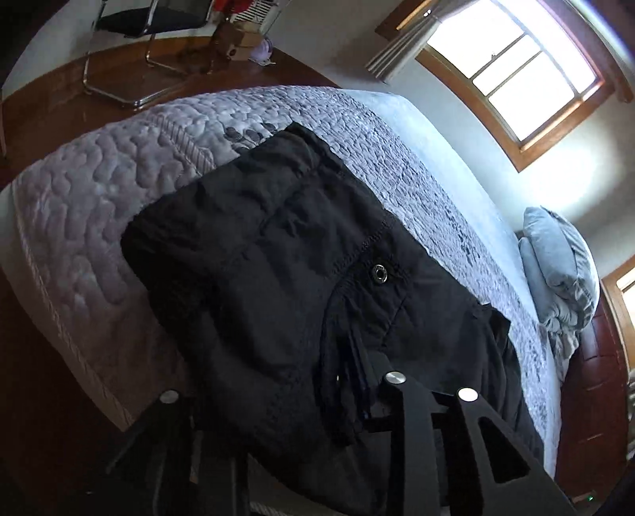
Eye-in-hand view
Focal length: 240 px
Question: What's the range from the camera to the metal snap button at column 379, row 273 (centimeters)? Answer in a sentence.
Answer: In camera coordinates, the metal snap button at column 379, row 273 has a depth of 15.4cm.

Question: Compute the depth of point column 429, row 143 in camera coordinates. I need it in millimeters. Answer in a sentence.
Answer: The camera sees point column 429, row 143 at a depth of 852mm.

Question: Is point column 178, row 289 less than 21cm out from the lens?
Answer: Yes.

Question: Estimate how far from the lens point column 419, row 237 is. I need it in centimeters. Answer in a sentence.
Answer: Looking through the camera, point column 419, row 237 is about 31.4cm away.

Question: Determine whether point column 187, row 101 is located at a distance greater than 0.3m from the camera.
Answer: No.

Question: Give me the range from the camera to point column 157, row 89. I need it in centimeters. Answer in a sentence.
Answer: Measured from the camera, point column 157, row 89 is 80.1cm away.

